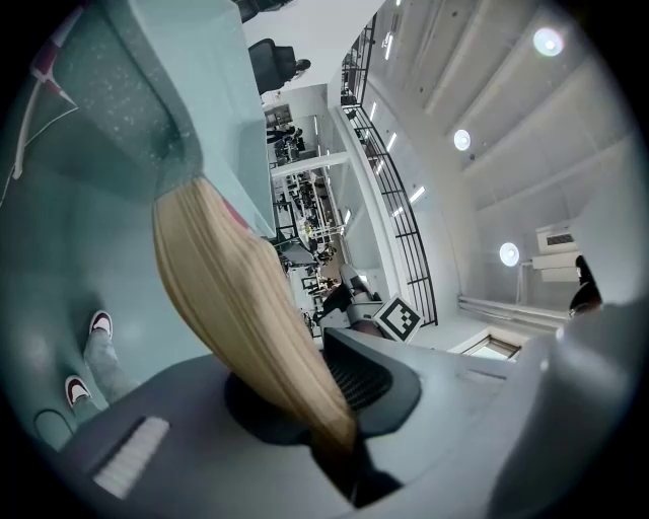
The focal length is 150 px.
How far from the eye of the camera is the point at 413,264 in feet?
12.559

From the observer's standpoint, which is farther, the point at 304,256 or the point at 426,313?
the point at 426,313

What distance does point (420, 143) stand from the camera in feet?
13.722

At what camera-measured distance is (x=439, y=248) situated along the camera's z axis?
12.917 feet

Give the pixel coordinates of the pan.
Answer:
(153,81)

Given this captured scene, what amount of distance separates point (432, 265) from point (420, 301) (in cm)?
112.8

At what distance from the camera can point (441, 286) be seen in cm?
383.2

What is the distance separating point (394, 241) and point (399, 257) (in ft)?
1.372

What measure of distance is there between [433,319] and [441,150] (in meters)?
5.641

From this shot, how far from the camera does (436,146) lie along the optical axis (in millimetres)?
3936

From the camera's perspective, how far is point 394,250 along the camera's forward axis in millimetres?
3585

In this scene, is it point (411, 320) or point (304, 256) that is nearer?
point (411, 320)

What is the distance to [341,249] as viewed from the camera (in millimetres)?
5060

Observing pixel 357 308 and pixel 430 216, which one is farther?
pixel 430 216

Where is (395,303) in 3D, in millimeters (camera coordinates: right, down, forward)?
(128, 78, 243)

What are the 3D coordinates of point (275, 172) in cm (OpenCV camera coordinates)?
(-131.6, -243.6, 392.4)

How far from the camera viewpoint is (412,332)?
8.41 inches

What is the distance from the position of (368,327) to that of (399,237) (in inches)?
163.00
